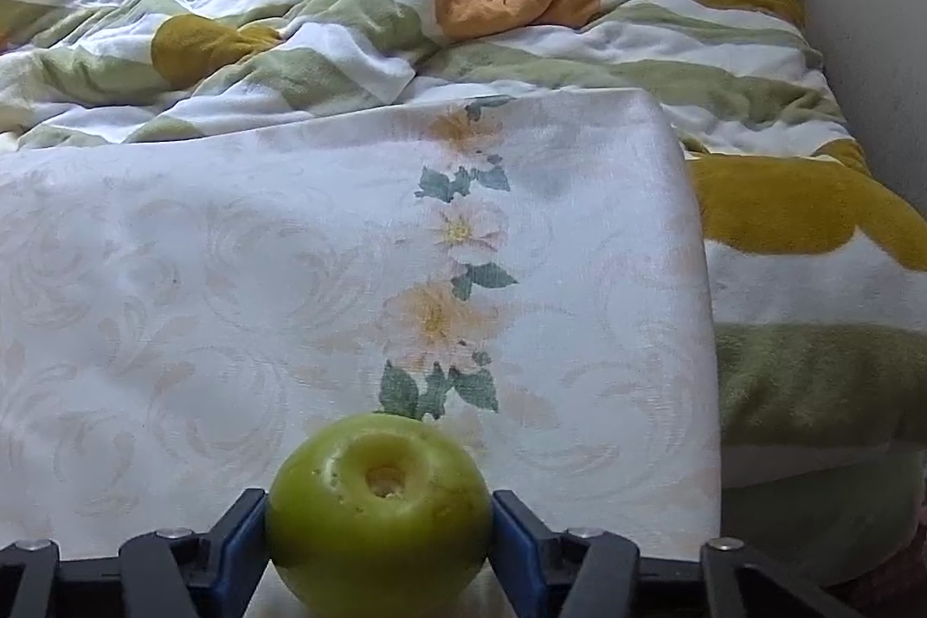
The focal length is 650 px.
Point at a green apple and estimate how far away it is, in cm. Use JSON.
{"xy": [377, 515], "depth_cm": 11.3}
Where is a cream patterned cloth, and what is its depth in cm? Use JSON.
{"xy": [74, 347], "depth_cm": 21.6}
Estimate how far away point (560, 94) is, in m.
0.255
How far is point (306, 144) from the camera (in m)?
0.278
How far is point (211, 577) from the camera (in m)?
0.094
